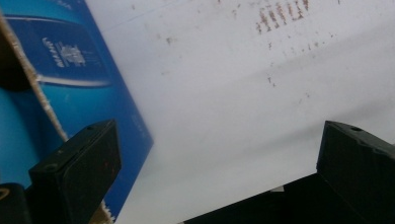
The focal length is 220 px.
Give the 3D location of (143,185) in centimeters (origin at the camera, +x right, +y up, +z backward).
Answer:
(-8.7, -11.7, -35.1)

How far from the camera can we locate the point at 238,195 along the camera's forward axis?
14.65 inches

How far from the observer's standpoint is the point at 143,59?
30.2 cm

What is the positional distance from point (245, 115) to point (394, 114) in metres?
0.25

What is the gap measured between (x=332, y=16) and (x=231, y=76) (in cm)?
16.5

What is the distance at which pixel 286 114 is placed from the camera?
0.34 meters

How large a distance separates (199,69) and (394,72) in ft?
0.99

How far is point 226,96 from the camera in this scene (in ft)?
1.07

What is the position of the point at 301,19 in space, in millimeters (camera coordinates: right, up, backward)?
(145, 129, -307)

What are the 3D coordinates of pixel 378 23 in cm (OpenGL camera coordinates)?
(26.1, 12.7, -31.7)

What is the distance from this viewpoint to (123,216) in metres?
0.36

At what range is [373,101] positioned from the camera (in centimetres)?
34.8

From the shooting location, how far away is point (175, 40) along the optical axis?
0.30 meters

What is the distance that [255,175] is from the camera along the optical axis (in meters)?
0.36

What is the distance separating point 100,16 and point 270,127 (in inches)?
11.38

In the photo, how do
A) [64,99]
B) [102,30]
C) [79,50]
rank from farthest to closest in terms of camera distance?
[102,30] > [79,50] > [64,99]

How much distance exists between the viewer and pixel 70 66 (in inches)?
7.62

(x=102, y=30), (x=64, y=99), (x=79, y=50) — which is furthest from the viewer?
(x=102, y=30)

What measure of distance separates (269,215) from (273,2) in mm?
467

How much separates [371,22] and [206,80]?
250 millimetres

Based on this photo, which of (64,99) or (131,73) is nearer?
(64,99)

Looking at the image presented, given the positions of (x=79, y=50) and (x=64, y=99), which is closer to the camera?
(x=64, y=99)

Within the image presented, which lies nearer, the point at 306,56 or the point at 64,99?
the point at 64,99
